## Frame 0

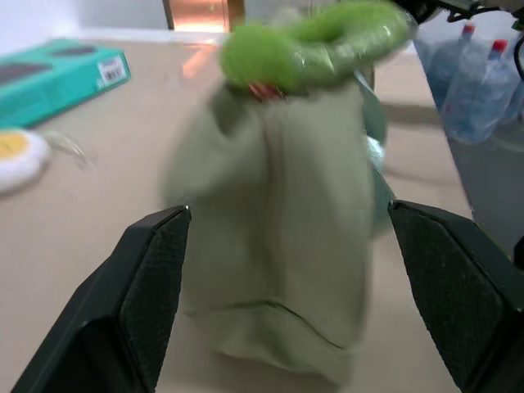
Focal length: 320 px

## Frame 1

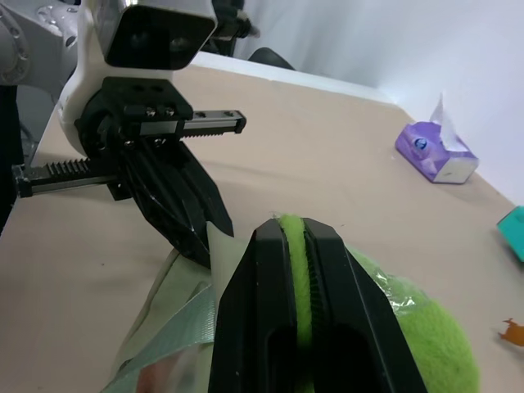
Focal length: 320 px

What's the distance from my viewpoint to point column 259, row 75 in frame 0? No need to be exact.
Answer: ~12 cm
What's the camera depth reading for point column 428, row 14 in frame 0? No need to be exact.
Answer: ~28 cm
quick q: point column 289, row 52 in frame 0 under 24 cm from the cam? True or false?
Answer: true
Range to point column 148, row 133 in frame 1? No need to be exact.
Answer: ~16 cm
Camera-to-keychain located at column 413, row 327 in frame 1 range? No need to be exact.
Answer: ~8 cm
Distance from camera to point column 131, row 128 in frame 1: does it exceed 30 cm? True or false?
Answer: false
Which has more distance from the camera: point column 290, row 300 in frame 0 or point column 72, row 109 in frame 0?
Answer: point column 72, row 109 in frame 0
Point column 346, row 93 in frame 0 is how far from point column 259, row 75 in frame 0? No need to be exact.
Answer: ~3 cm
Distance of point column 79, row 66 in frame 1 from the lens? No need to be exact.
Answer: ~16 cm
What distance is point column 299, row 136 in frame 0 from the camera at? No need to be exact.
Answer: ~11 cm
